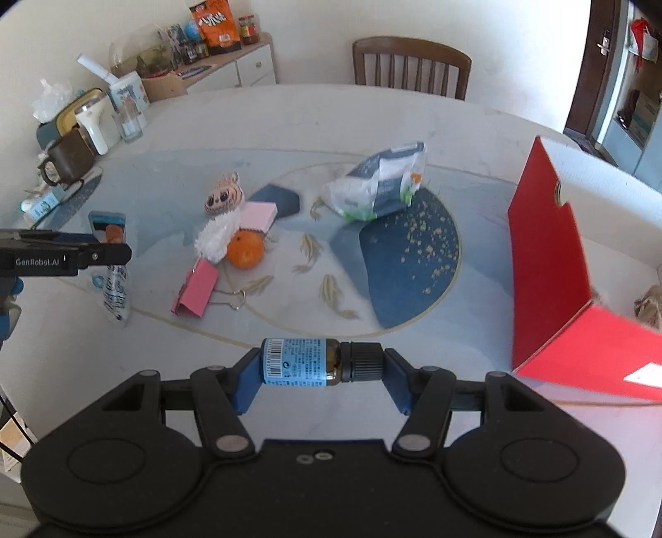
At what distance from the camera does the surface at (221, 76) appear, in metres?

About 0.807m from the camera.

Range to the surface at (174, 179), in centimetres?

It's roughly 41.0cm from the lens.

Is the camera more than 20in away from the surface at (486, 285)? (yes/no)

No.

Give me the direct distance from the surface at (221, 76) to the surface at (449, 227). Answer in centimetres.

92.7cm

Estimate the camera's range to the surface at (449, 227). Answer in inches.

Looks like 12.1in.

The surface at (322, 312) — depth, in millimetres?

The depth is 260mm.

